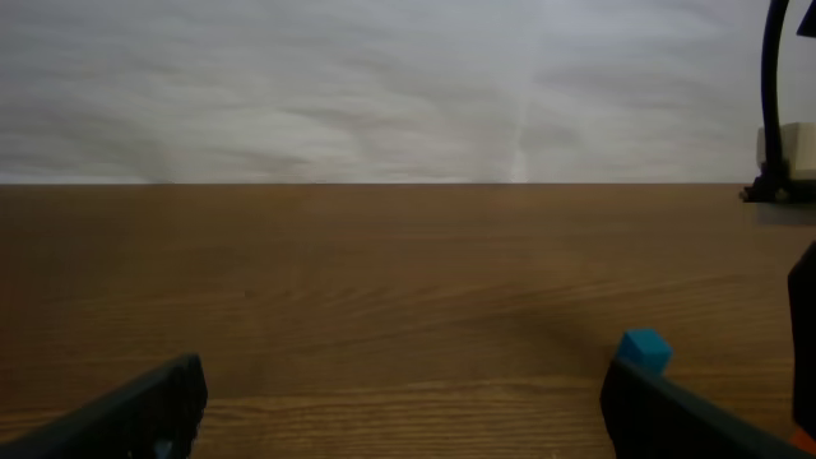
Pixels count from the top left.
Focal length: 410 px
<question>What's the approach-axis offset to the blue cube from the fingertips (centimeters)? Return JSON.</question>
<answer>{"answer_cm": 18.6}</answer>
<question>lateral delta fingertips to the blue cube
[centimeters] Return JSON. Use signs: + is left.</question>
<answer>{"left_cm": -18.2}</answer>
